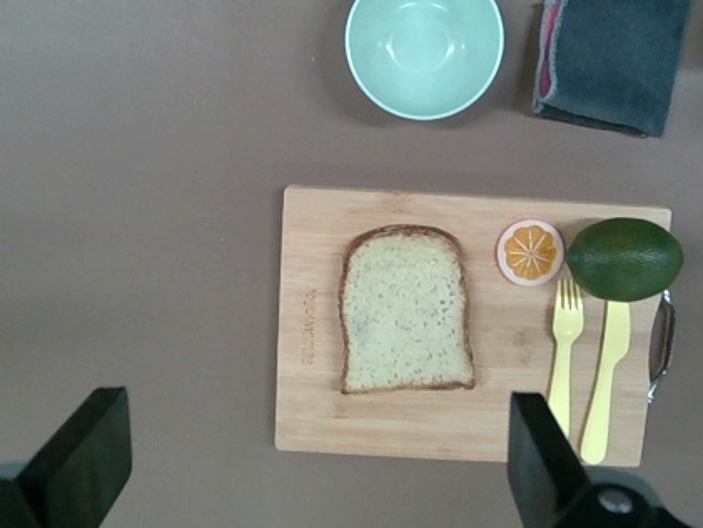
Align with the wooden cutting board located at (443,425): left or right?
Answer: Right
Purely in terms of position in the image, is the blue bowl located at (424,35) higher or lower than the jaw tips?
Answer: Higher
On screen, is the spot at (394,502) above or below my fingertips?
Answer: Below
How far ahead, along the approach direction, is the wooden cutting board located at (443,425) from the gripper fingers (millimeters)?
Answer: Roughly 388 millimeters
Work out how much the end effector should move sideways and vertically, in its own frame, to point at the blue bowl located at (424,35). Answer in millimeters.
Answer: Right by 61 millimeters, up by 129 millimeters
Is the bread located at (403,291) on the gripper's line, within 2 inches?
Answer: Nope
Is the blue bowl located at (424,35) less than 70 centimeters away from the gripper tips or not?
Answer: Yep
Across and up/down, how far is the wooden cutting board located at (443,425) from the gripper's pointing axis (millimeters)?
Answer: Right by 81 millimeters, down by 211 millimeters
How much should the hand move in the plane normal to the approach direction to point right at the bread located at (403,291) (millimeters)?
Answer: Right by 45 millimeters, down by 87 millimeters
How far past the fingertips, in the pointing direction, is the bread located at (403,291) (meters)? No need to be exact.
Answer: Roughly 0.38 meters
